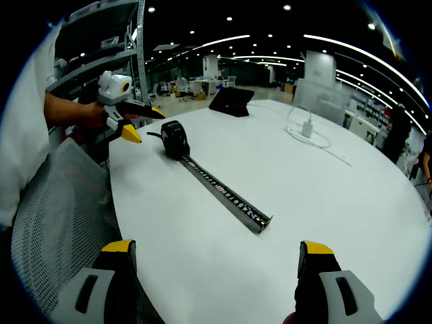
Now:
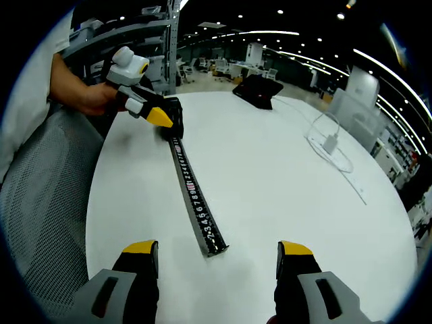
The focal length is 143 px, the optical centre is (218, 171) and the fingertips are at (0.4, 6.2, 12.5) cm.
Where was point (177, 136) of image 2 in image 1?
[185, 153]
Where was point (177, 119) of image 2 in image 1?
[183, 140]
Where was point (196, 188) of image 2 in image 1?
[225, 188]
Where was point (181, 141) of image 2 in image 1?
[190, 157]
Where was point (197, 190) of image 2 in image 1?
[227, 189]
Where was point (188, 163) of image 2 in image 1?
[207, 172]
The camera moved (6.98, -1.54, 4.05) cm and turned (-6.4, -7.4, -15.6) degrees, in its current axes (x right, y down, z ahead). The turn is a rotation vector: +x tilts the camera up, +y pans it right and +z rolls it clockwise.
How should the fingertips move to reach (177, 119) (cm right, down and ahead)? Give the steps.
Same point in image 1: (183, 140)
Lens distortion: small
Without the rotation = (183, 140) rotated by (6.4, 7.4, 15.6) degrees = (213, 118)
Disparity in x = 213 - 177 = 36 px
Pixels from centre = 213 - 218 = -5 px
Depth = (focal length · move right - pixels from centre · move ahead) / disparity = (143 · 6.98 - (-5) · 4.05) / 36 = (998.14 - (-20.25)) / 36 = 1018.39 / 36 = 28.3 cm
Right of the camera ≈ -8.8 cm
Down from the camera ≈ -11.1 cm
Offset = (right, down, depth) - fingertips = (-8.8, -11.1, 28.3) - (0.4, 6.2, 12.5) = (-9.2, -17.3, 15.8) cm
Is that point where the fingertips would close? no
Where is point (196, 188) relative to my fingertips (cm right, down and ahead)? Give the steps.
Same point in image 1: (225, 188)
Lens distortion: small
Without the rotation = (225, 188) rotated by (6.4, 7.4, 15.6) degrees = (241, 176)
Disparity in x = 241 - 196 = 45 px
Pixels from centre = 241 - 218 = 23 px
Depth = (focal length · move right - pixels from centre · move ahead) / disparity = (143 · 6.98 - 23 · 4.05) / 45 = (998.14 - 93.15) / 45 = 904.99 / 45 = 20.1 cm
Right of the camera = (x - centre x) · depth / focal length = (196 - 218) · 20.1 / 143 = -3.1 cm
Down from the camera = (y - centre y) · depth / focal length = (188 - 171) · 20.1 / 143 = 2.4 cm
Offset = (right, down, depth) - fingertips = (-3.1, 2.4, 20.1) - (0.4, 6.2, 12.5) = (-3.5, -3.8, 7.6) cm
Is that point where the fingertips would close? no
